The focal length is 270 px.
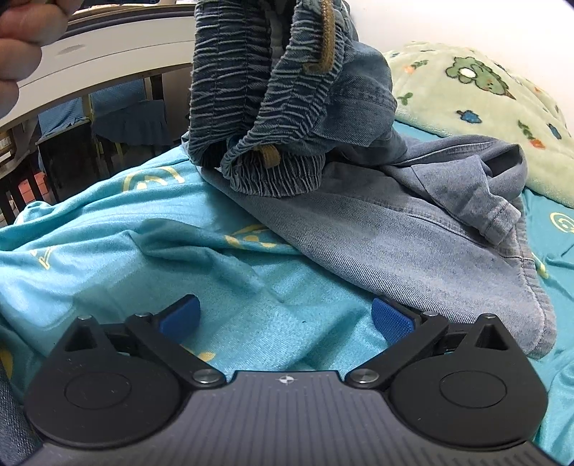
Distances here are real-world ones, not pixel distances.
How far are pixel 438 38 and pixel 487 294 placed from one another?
1196 millimetres

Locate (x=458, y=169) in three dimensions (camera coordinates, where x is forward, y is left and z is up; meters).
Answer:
(0.187, -0.142, 0.055)

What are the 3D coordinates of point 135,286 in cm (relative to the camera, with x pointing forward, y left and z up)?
(15.8, 10.4, -3.5)

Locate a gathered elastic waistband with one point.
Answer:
(258,96)

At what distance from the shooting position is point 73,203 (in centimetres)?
22.9

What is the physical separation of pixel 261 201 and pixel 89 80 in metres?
0.610

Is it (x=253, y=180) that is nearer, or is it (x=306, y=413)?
(x=306, y=413)

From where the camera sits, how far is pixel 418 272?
15.1 cm

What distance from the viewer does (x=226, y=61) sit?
0.134m

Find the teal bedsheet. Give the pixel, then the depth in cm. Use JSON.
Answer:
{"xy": [143, 244], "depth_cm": 17.9}

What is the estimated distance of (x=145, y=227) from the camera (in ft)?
0.608

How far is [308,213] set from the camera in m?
0.198

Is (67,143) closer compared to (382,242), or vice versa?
(382,242)

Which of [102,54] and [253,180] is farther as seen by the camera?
[102,54]

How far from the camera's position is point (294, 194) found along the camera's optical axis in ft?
0.695

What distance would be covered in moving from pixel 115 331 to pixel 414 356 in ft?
0.306

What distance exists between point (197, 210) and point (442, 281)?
201 millimetres

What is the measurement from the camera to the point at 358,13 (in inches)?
35.74

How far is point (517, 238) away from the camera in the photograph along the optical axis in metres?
0.184

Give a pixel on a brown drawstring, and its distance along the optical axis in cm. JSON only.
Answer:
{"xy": [328, 32], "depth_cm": 10.7}
